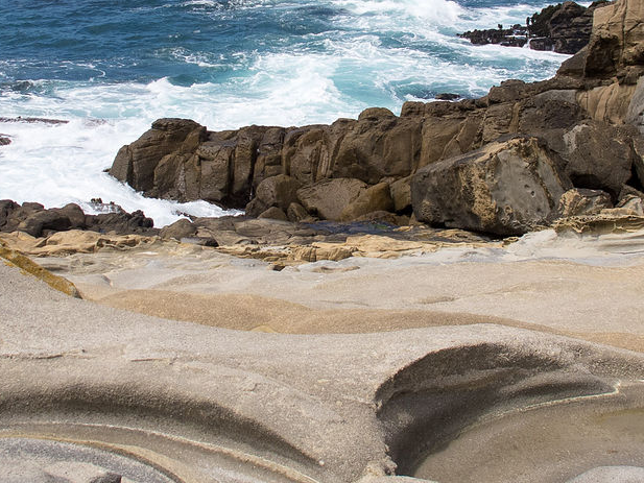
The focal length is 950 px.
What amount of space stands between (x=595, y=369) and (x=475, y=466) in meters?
0.90

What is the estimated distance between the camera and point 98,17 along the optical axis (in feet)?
81.2

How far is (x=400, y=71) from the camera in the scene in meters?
19.0

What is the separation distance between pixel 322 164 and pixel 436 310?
25.3ft

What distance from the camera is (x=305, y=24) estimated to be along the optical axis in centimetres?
2314

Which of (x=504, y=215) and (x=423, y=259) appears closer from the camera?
(x=423, y=259)

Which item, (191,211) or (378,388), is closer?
(378,388)

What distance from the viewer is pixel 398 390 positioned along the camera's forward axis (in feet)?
13.5

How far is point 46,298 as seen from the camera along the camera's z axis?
15.7ft

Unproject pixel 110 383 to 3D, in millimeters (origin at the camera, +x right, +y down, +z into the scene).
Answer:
(-877, 587, 3970)

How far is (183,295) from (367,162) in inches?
264

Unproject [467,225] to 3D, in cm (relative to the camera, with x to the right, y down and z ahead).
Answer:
(160, -18, 1051)

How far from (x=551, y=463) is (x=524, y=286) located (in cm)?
253

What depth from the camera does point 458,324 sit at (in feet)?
16.3

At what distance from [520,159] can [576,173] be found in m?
1.05

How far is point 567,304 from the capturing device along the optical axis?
5.85m

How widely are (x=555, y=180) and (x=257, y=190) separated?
4424 mm

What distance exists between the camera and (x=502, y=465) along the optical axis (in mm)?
3962

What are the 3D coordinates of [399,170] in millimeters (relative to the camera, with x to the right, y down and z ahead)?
(1042, -959, 12797)

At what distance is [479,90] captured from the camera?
17.7 metres

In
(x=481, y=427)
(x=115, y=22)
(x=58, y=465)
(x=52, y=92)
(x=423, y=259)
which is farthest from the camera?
(x=115, y=22)

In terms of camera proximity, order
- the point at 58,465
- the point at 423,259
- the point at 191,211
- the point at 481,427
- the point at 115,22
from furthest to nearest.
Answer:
the point at 115,22 > the point at 191,211 > the point at 423,259 > the point at 481,427 > the point at 58,465

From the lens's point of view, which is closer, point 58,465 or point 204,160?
point 58,465
